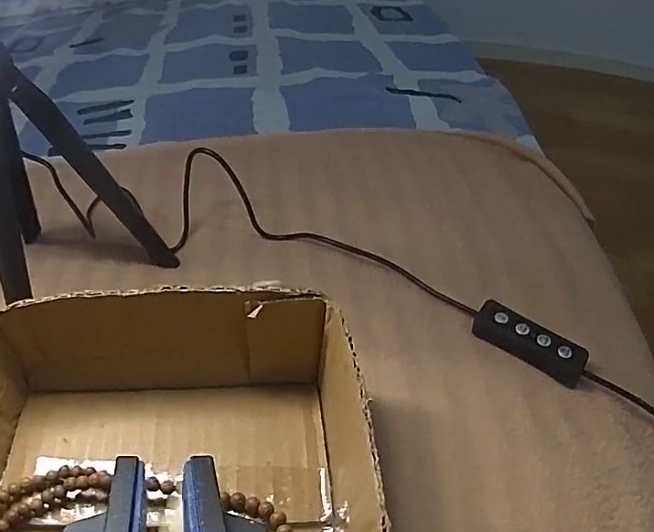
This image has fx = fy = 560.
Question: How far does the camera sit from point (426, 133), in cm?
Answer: 48.8 cm

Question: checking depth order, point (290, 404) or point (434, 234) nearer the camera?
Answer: Point (290, 404)

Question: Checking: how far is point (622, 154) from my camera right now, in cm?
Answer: 119.7 cm

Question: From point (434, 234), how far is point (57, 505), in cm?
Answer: 28.4 cm

